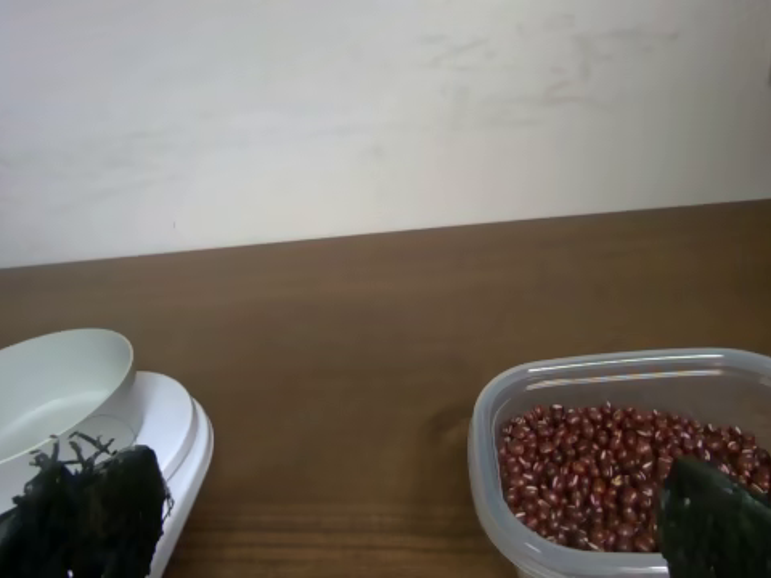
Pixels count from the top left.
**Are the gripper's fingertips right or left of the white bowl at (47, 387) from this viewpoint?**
right

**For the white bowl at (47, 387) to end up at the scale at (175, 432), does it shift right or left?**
right

